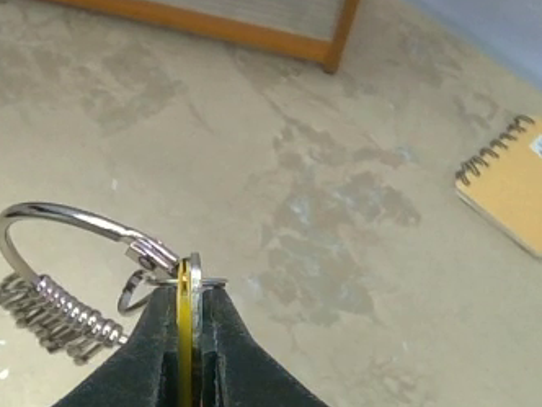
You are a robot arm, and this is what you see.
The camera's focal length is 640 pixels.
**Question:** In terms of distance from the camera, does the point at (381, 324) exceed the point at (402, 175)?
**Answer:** no

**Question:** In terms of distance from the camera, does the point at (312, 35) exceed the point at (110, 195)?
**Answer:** yes

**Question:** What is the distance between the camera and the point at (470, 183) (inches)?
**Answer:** around 19.8 inches

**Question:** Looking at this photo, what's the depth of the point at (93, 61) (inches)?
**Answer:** around 20.8 inches

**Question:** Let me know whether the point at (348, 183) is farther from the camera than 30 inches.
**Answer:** no

